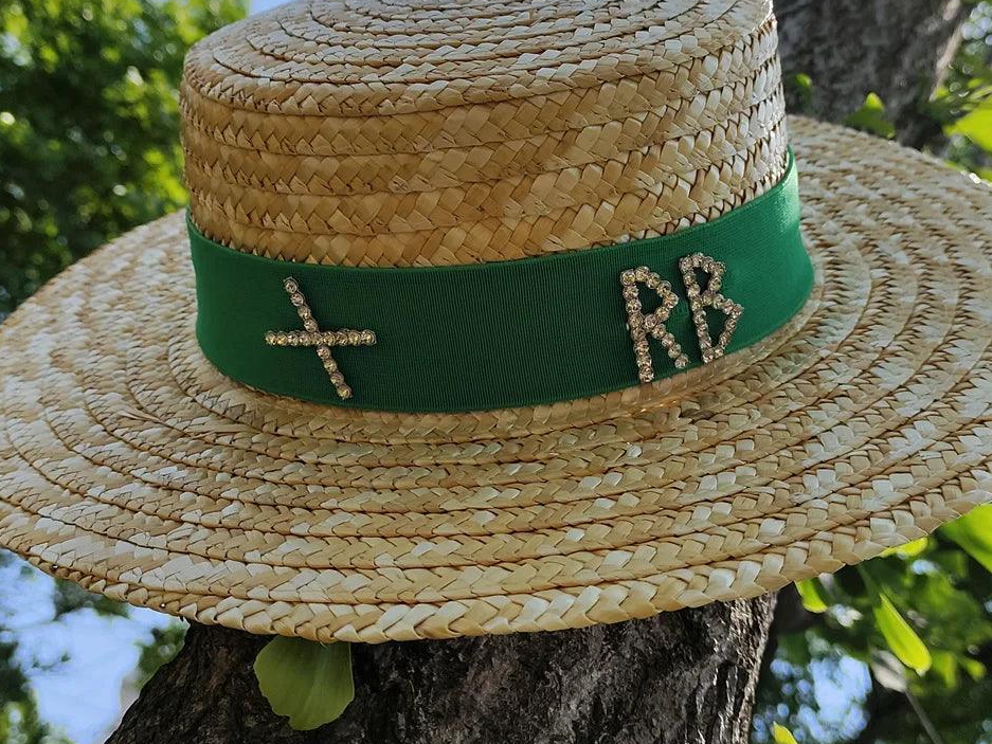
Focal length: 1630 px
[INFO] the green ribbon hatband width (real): 39 millimetres.
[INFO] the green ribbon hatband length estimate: 175 millimetres.
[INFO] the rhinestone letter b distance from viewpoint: 469 millimetres.
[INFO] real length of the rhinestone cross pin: 35 millimetres.
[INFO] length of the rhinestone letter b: 31 millimetres.
